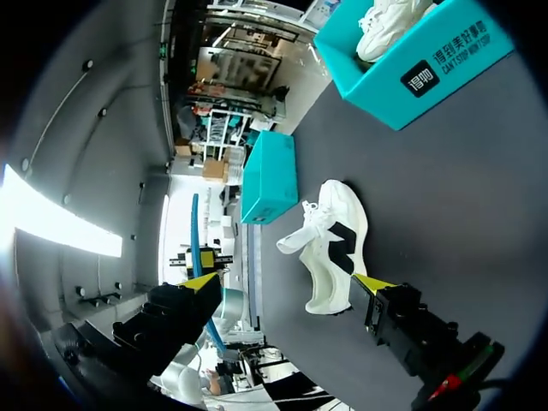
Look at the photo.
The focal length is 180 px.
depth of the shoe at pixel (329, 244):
32 cm
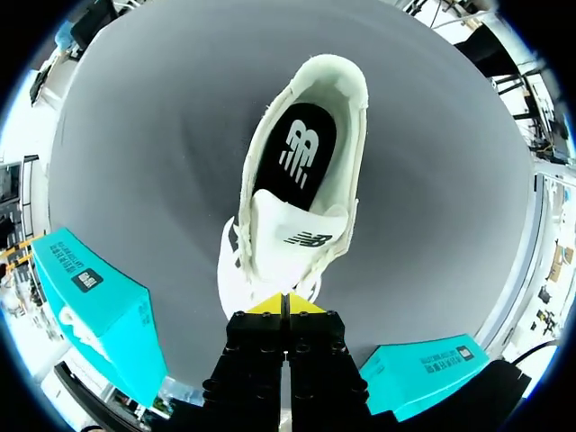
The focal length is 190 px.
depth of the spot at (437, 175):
20 cm
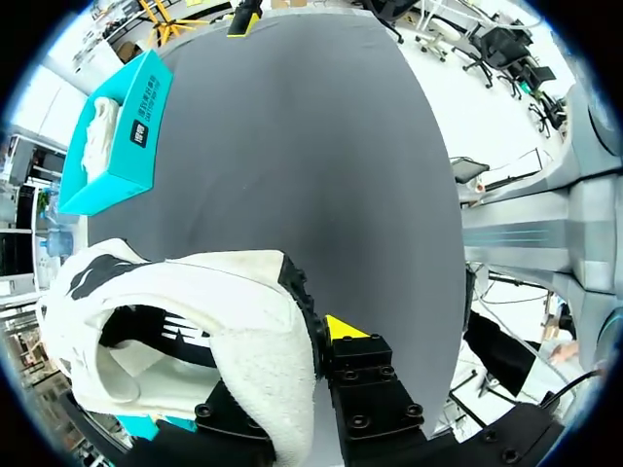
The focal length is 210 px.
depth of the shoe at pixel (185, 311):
6 cm
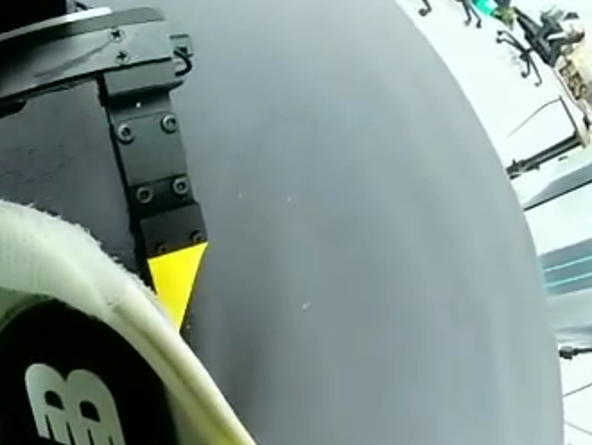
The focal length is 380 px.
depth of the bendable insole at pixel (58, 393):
9 cm
